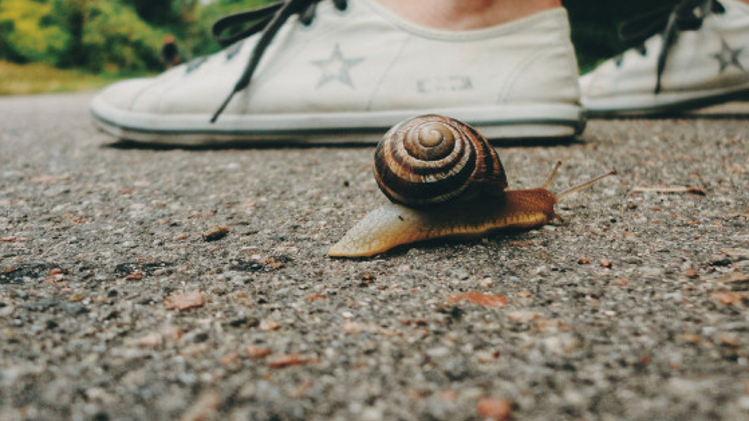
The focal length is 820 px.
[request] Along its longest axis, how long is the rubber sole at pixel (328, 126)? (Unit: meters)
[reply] 0.269 m
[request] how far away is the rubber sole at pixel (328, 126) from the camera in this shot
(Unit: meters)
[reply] 0.452 m
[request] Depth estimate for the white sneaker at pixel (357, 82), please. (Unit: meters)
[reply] 0.448 m
